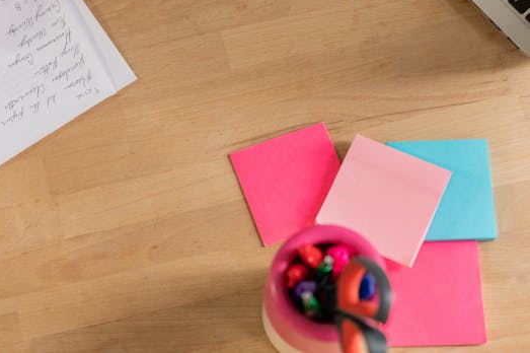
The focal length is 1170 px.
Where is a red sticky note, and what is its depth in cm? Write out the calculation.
Location: (287, 180)
Endpoints: (258, 233), (319, 124)
Apparent span = sqrt((319 - 258)**2 + (233 - 124)**2) = 125 px
True span ~ 9.6 cm
Depth = focal length * true span / apparent span = 1170 * 9.6 / 125 = 89.9 cm
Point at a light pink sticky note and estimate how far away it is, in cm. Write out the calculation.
Location: (385, 198)
Endpoints: (341, 167), (429, 226)
Apparent span = sqrt((429 - 341)**2 + (226 - 167)**2) = 106 px
True span ~ 7.9 cm
Depth = focal length * true span / apparent span = 1170 * 7.9 / 106 = 87.2 cm
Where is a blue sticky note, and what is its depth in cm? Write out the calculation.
Location: (460, 190)
Endpoints: (443, 140), (476, 239)
Apparent span = sqrt((476 - 443)**2 + (239 - 140)**2) = 104 px
True span ~ 7.9 cm
Depth = focal length * true span / apparent span = 1170 * 7.9 / 104 = 88.9 cm
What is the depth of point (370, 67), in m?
0.91
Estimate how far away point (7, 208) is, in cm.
89.7
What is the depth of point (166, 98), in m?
0.91
